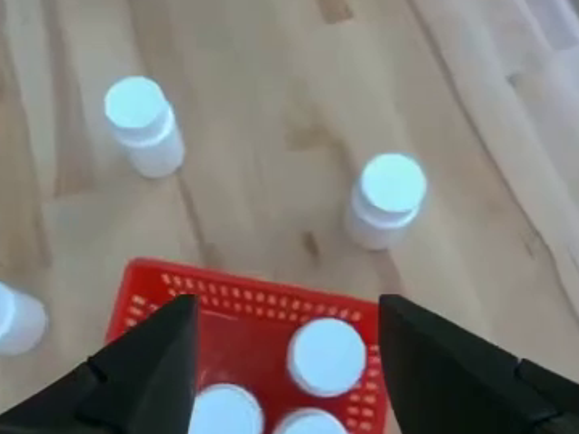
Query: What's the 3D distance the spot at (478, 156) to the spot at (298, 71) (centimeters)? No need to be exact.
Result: 14 cm
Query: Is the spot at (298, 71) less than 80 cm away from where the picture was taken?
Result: yes
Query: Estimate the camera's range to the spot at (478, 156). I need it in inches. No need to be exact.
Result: 15 in
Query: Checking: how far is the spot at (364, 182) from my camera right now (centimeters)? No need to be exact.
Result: 30 cm
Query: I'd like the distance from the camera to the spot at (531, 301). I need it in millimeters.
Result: 348 mm
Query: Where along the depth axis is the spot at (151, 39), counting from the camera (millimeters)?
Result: 408 mm
